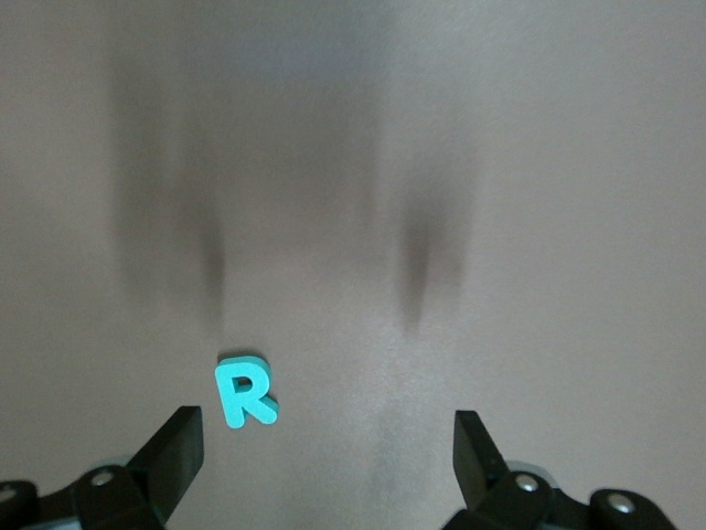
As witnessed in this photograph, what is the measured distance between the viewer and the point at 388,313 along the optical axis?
205mm

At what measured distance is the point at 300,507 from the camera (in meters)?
0.23

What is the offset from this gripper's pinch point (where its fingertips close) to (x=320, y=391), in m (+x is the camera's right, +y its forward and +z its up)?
(-0.008, 0.049, 0.002)

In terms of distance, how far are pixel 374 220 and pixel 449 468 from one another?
135mm

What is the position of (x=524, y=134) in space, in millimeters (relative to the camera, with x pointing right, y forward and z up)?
(74, 188, 60)

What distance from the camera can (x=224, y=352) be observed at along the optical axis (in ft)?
0.69

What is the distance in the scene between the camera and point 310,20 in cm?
17.9

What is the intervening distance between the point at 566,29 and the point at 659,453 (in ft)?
0.70

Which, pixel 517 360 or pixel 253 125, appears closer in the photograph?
pixel 253 125

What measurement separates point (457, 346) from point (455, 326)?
1.0 cm

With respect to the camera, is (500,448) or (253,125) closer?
(253,125)

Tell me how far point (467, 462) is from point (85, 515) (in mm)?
101

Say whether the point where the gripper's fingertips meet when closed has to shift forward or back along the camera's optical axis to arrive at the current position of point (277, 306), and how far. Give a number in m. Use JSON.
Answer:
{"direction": "forward", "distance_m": 0.040}

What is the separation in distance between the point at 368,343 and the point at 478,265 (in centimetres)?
6.4

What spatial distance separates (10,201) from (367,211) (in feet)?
0.54

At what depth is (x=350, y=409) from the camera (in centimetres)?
21.5

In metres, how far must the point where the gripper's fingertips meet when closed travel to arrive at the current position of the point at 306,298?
0.06

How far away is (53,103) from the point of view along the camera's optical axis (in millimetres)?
186

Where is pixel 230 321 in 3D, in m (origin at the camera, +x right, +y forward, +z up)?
(-0.061, 0.206, -0.025)

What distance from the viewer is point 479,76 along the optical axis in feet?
0.60

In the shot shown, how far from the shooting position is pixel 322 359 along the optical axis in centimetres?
21.0

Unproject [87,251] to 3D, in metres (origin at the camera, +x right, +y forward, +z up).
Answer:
(-0.126, 0.199, 0.009)

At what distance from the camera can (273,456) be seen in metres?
0.22

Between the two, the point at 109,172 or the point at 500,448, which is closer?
the point at 109,172

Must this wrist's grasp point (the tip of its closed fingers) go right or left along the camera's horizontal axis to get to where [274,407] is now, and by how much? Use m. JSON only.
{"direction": "left", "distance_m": 0.030}
